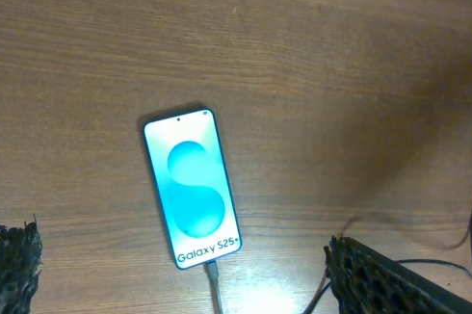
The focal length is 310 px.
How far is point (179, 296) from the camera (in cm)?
33.3
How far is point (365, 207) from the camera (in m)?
0.391
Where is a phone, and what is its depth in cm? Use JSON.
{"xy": [182, 140], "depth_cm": 31.5}
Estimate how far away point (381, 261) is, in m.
0.078
